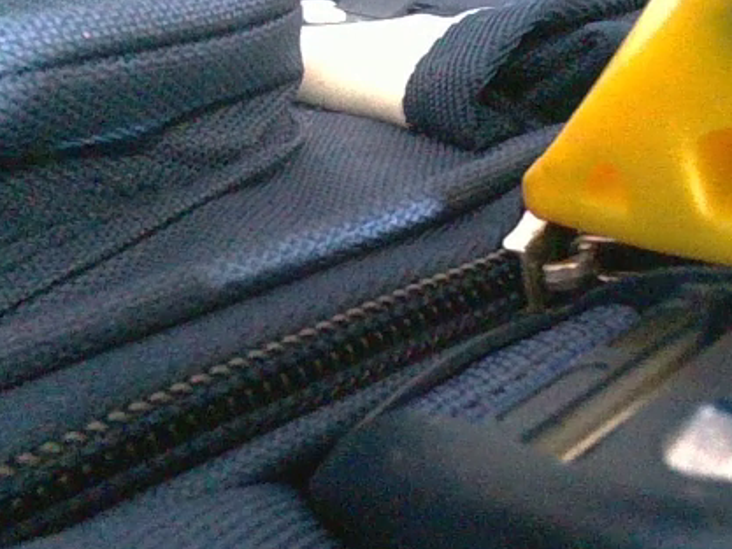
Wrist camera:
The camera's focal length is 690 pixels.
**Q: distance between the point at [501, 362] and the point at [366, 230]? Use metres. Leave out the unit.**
0.022

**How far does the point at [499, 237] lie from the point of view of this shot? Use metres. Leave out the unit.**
0.078

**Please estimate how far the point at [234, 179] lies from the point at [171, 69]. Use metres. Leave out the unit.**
0.015

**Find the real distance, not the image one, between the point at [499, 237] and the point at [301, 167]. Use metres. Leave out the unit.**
0.029

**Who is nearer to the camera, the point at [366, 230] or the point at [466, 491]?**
point at [466, 491]

